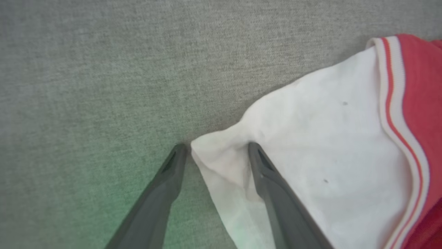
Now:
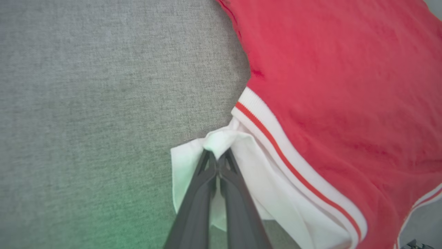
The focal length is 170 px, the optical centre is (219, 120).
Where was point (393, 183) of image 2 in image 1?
out of view
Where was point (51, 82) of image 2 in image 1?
out of view
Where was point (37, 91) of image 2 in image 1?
out of view
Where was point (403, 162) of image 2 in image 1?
out of view
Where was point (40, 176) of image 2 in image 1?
out of view
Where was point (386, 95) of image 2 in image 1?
out of view
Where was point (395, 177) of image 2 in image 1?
out of view
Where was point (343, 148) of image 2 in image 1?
out of view
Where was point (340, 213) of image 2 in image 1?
out of view
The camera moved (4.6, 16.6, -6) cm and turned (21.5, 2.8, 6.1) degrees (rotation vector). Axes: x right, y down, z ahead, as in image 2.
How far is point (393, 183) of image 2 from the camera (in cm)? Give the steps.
Match in image 1: out of view, so can't triangulate
Estimated depth ≈ 12.7 cm
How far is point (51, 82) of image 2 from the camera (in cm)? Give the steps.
Match in image 1: out of view, so can't triangulate
Estimated depth ≈ 9.5 cm
